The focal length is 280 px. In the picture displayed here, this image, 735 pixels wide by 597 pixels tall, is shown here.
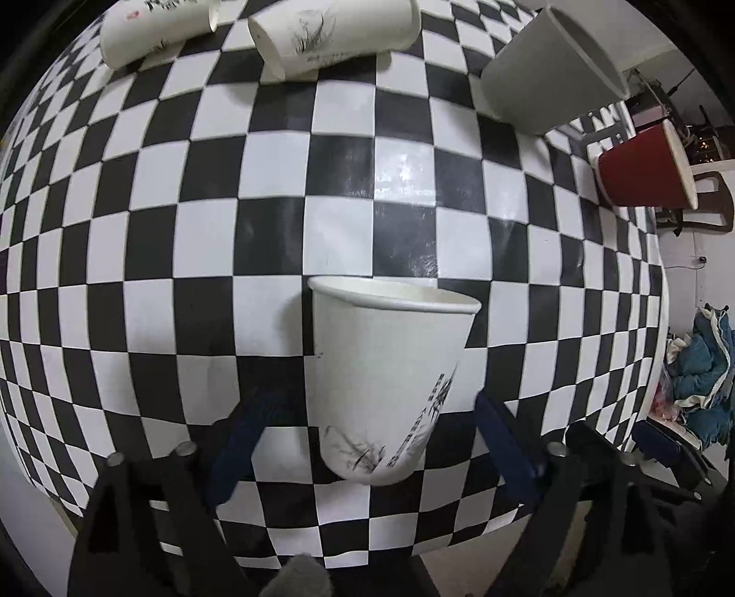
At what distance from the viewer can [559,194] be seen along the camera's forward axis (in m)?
0.183

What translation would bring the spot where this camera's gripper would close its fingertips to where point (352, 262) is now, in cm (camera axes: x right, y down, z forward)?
(-0.9, -6.1, 2.1)

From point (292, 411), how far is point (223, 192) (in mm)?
130

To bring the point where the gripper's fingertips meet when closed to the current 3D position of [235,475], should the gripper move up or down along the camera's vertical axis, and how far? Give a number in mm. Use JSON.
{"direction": "down", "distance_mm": 20}

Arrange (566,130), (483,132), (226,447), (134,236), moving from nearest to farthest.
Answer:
(226,447)
(134,236)
(483,132)
(566,130)

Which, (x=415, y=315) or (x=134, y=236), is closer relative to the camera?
(x=415, y=315)

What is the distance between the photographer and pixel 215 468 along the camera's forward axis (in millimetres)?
64

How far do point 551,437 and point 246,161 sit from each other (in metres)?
0.320

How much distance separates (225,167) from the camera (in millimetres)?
130

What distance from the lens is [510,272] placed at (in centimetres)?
17.5

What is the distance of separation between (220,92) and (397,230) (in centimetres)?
15.1

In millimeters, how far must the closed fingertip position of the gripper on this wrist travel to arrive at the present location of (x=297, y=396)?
47

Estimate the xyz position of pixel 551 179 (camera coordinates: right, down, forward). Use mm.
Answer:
(151, -109, 180)

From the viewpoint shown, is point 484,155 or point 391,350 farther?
point 484,155

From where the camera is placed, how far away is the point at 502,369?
180 millimetres

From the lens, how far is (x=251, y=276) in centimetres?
14.0

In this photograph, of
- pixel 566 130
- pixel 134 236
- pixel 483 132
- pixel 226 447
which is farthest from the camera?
pixel 566 130

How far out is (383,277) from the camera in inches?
6.13

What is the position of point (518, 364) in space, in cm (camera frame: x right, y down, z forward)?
(10.8, 3.9, 18.3)

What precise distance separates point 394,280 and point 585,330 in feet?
0.626

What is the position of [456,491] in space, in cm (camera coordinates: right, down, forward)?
(6.9, 14.2, 18.3)

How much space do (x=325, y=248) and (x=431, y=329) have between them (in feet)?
0.266

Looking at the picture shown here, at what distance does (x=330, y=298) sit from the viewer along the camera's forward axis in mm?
101

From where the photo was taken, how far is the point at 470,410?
0.580ft

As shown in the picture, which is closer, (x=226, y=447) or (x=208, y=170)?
(x=226, y=447)

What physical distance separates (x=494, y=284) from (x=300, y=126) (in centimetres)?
15.6

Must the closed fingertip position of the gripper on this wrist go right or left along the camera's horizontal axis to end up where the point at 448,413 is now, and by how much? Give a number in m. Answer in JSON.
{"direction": "right", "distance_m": 0.052}
